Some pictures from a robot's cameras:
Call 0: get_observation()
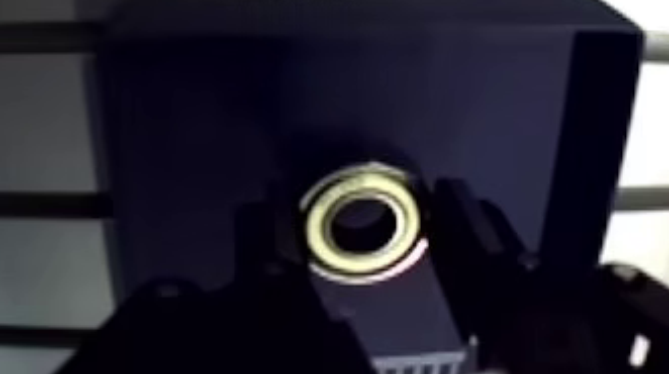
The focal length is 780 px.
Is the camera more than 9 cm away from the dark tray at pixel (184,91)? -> yep
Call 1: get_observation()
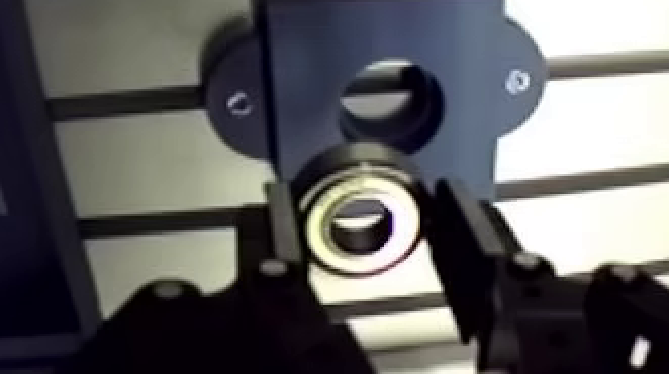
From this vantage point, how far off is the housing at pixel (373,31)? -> 23.3 cm
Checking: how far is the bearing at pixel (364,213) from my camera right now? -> 18.8 cm
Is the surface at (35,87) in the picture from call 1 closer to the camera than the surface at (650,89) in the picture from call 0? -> nope
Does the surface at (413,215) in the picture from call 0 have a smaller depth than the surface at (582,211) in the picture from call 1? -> yep
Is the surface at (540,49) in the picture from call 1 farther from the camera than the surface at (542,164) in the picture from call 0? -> yep
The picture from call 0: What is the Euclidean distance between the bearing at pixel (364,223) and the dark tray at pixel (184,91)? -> 5.5 cm
